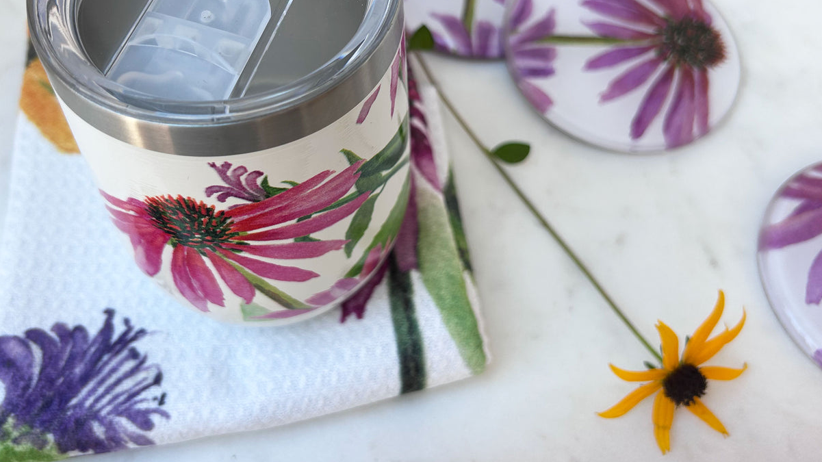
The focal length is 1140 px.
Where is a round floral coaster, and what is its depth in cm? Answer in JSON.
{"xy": [620, 53], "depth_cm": 42.1}
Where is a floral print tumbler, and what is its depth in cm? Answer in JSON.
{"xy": [234, 76], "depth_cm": 28.5}
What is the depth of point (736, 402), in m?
0.362
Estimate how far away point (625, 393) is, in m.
0.362
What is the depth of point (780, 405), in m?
0.362
